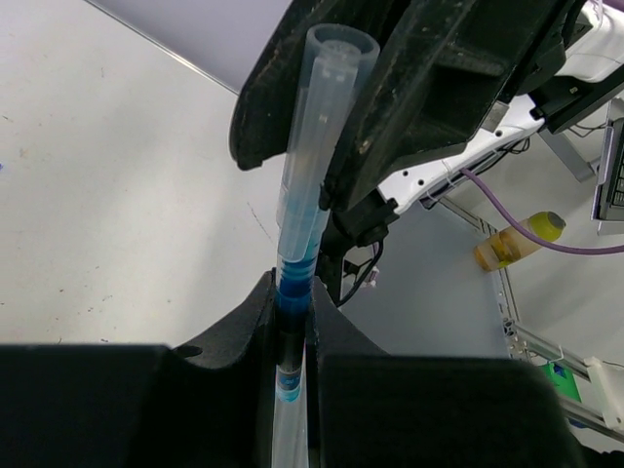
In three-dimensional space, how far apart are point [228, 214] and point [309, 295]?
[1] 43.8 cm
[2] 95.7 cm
[1]

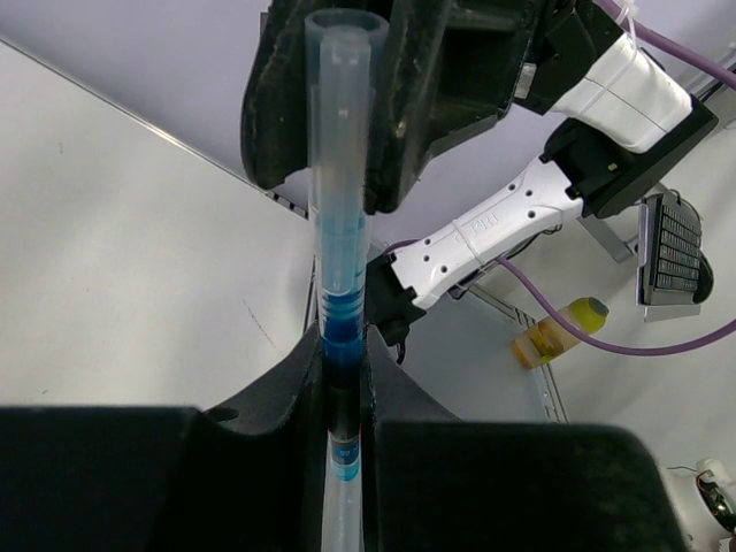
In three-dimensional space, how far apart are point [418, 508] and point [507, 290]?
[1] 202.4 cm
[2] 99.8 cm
[2]

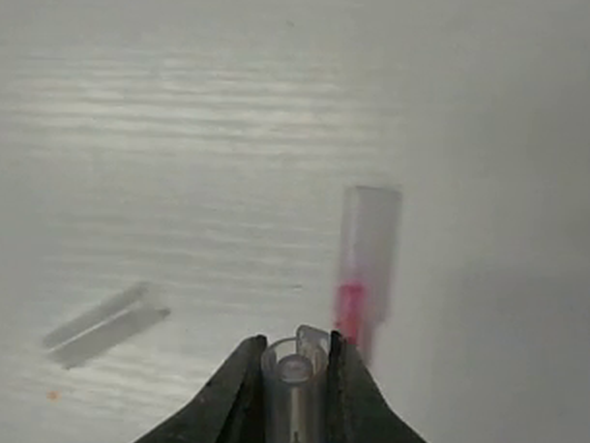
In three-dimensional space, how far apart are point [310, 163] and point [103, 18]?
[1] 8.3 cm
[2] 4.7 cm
[1]

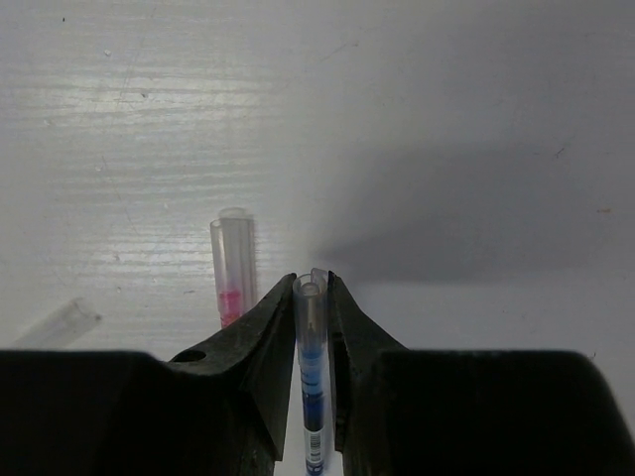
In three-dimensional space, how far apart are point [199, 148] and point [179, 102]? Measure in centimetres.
1.8 cm

